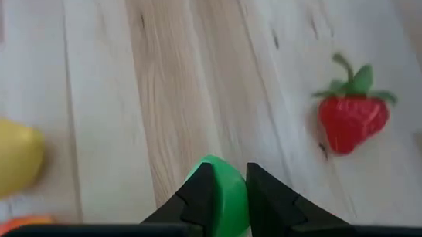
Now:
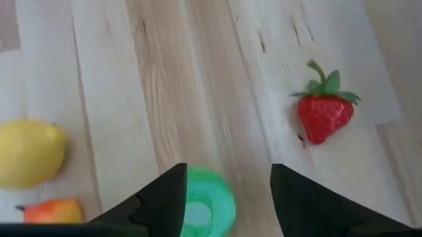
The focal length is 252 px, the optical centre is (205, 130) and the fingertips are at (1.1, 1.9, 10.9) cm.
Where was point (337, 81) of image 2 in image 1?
[369, 77]
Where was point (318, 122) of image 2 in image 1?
[347, 126]
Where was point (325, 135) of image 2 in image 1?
[354, 143]
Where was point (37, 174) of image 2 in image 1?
[5, 184]
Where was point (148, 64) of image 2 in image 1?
[145, 61]
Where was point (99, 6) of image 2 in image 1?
out of view
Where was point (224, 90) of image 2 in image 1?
[232, 91]
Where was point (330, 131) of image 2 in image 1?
[361, 138]
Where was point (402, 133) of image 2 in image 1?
out of view
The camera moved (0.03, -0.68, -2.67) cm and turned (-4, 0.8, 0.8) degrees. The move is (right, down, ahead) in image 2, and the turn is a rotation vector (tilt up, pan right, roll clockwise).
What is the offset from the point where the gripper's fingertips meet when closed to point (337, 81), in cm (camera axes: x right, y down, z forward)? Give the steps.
Match in image 1: (369, 77)
Lens distortion: small
Without the rotation = (369, 77) rotated by (4, -0.8, -0.8) degrees = (366, 57)
Disparity in x = 366 − 337 = 29 px
Pixels from centre = 366 − 205 = 161 px
Depth = (focal length × move right − pixels from centre × move ahead) / disparity = (252 × 0.03 − 161 × (-2.67)) / 29 = (7.56 − (-429.87)) / 29 = 437.43 / 29 = 15.1 cm
Right of the camera = (x − centre x) × depth / focal length = (337 − 205) × 15.1 / 252 = 7.9 cm
Down from the camera = (y − centre y) × depth / focal length = (81 − 130) × 15.1 / 252 = -2.9 cm
Offset = (right, down, depth) − fingertips = (7.9, -2.9, 15.1) − (1.1, 1.9, 10.9) = (6.8, -4.8, 4.2) cm
Is that point where the fingertips would close? no
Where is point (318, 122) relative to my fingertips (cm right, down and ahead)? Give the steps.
Match in image 1: (347, 126)
Lens distortion: small
Without the rotation = (347, 126) rotated by (4, -0.8, -0.8) degrees = (343, 106)
Disparity in x = 343 − 318 = 25 px
Pixels from centre = 343 − 205 = 138 px
Depth = (focal length × move right − pixels from centre × move ahead) / disparity = (252 × 0.03 − 138 × (-2.67)) / 25 = (7.56 − (-368.46)) / 25 = 376.02 / 25 = 15.0 cm
Right of the camera = (x − centre x) × depth / focal length = (318 − 205) × 15.0 / 252 = 6.7 cm
Down from the camera = (y − centre y) × depth / focal length = (122 − 130) × 15.0 / 252 = -0.5 cm
Offset = (right, down, depth) − fingertips = (6.7, -0.5, 15.0) − (1.1, 1.9, 10.9) = (5.6, -2.4, 4.1) cm
Is that point where the fingertips would close? no
